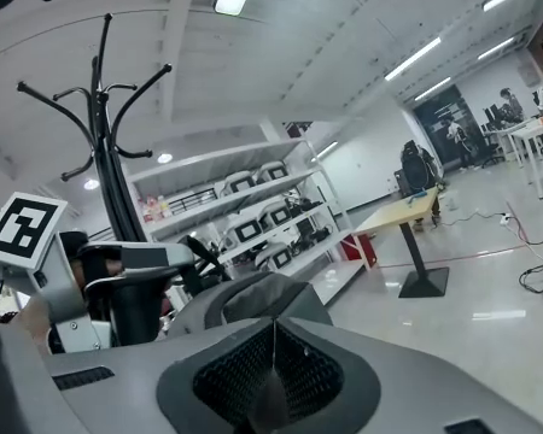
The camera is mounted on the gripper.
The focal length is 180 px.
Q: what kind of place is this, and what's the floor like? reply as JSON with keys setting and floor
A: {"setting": "indoor workshop or lab", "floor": "shiny, light grey"}
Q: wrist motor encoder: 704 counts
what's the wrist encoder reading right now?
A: The wrist motor encoder reads 704 counts.
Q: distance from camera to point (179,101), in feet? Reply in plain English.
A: Seen from the camera, point (179,101) lies at a depth of 6 feet.
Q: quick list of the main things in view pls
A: coat stand, white shelves, small table, black-and-white marker, ceiling lights
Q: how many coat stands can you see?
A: There is one coat stand.
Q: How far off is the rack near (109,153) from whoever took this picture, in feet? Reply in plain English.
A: The rack near (109,153) has a depth from the camera of 1 foot.
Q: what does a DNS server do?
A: It translates domain names into IP addresses.
